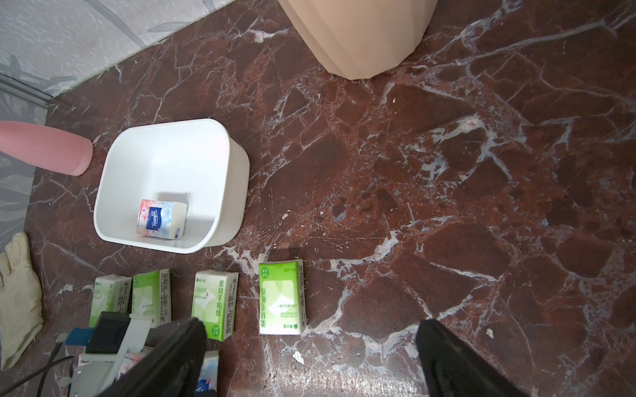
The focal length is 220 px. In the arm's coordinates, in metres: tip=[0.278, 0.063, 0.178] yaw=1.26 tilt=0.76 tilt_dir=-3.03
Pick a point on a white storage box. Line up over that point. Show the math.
White storage box: at (182, 161)
Where the gripper would land: (366, 280)
Gap right in the picture ≈ -0.301 m
Gap up in the picture ≈ 0.167 m
Picture right, in the arm's axes = (cos(yaw), sin(yaw)) = (cos(1.26), sin(1.26)) = (0.306, 0.952)
Picture up, in the arm's axes = (-sin(yaw), cos(yaw)) = (-0.952, 0.306)
Move = gap right × picture right + gap up × picture up = -0.301 × (0.306, 0.952) + 0.167 × (-0.952, 0.306) = (-0.251, -0.235) m
Goal = tip + move = (0.278, 0.063) + (-0.251, -0.235) = (0.027, -0.172) m
Distance to move = √((-0.251)² + (-0.235)²) = 0.344 m
Lined up before the move (within 0.02 m)? 0.344 ≥ 0.02, so no
